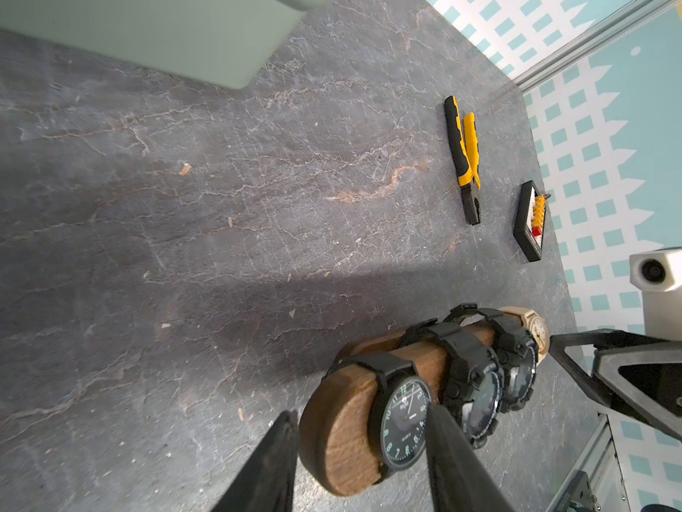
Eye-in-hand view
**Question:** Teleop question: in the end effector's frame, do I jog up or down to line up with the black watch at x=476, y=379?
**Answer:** down

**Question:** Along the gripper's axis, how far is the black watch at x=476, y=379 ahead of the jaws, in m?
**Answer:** about 0.057 m

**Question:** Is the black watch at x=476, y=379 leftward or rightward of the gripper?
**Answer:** right

